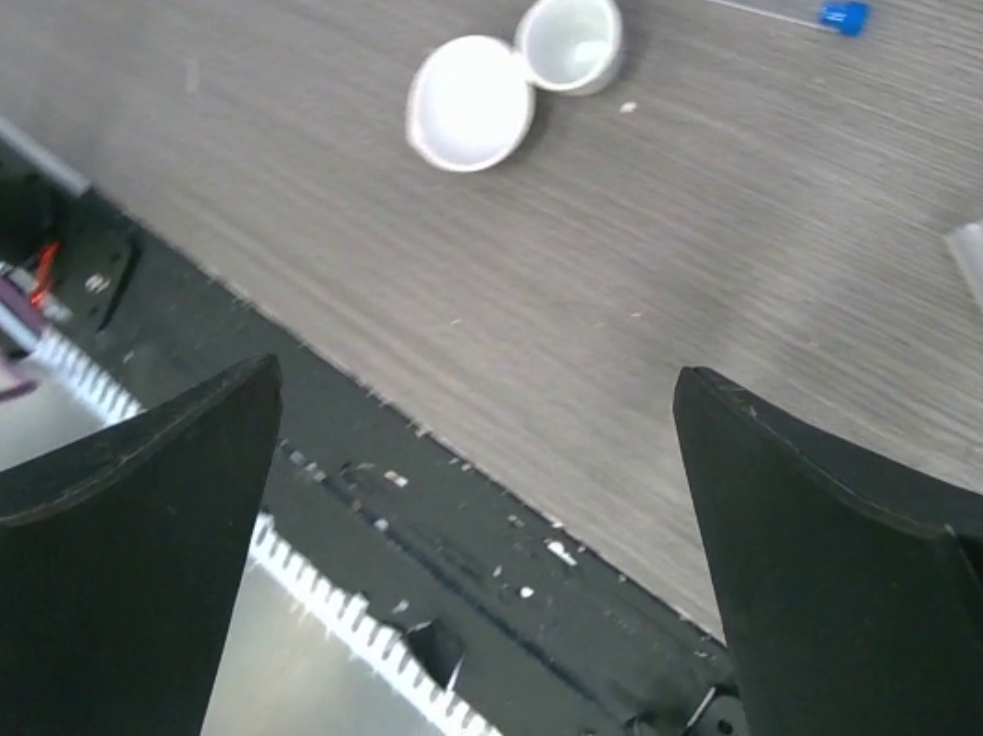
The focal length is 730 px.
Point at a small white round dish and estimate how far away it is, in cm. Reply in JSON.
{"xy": [471, 105], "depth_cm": 35.6}
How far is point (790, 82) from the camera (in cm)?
31.0
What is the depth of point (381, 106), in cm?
39.5
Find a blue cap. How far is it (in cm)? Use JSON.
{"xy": [842, 15], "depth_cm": 29.3}
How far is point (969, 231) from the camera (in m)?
0.280
